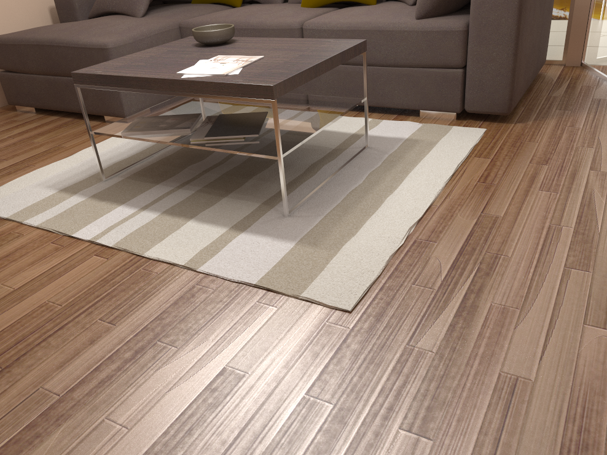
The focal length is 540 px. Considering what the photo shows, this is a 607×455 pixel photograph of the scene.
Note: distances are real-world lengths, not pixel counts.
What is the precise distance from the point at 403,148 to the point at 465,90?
584mm

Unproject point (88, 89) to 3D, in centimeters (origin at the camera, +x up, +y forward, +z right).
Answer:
(92, 364, -144)

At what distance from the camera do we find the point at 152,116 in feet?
9.05

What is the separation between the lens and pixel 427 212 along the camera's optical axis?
2.23m

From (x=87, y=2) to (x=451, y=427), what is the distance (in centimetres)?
431

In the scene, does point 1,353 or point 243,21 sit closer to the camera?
point 1,353

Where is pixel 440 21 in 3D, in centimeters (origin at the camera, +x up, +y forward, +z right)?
(113, 299, 75)

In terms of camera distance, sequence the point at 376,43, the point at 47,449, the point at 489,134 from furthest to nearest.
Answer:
the point at 376,43 > the point at 489,134 > the point at 47,449

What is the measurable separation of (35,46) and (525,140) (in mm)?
3189

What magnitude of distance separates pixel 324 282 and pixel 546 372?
0.73 m

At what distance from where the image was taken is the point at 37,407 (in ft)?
4.78

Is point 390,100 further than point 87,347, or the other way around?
point 390,100

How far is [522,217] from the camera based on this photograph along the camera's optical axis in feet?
6.98

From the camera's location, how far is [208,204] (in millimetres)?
2457

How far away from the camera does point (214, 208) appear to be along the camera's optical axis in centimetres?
240

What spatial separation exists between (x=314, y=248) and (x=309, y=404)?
2.46 ft

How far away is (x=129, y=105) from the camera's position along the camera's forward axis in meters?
3.60

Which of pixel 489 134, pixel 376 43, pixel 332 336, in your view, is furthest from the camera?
pixel 376 43

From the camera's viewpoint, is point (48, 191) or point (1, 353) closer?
point (1, 353)

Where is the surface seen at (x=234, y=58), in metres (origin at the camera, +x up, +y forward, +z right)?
(0.77, 2.47, -0.31)

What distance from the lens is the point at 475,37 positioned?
290 centimetres

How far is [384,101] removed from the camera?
3330 millimetres

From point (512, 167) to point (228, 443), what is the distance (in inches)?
74.0
